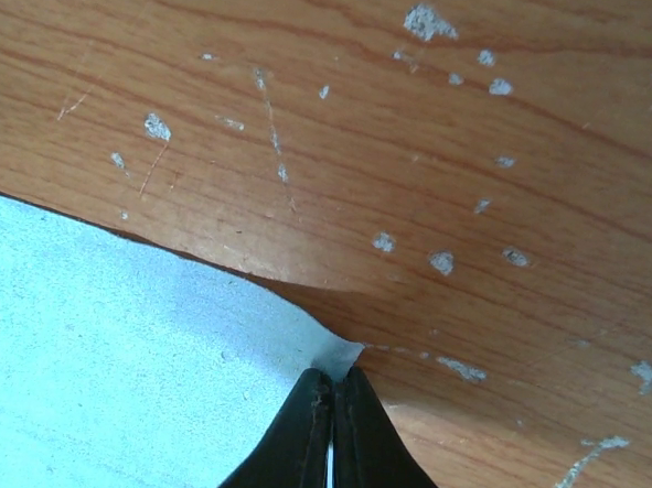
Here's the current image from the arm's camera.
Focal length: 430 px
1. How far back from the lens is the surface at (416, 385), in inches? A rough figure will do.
4
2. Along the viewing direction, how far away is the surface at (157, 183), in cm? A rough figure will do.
9
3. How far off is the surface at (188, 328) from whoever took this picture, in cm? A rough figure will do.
10
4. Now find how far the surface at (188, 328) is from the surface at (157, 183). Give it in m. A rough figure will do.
0.03
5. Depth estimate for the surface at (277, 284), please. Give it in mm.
95
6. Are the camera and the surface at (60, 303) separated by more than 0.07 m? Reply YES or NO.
YES
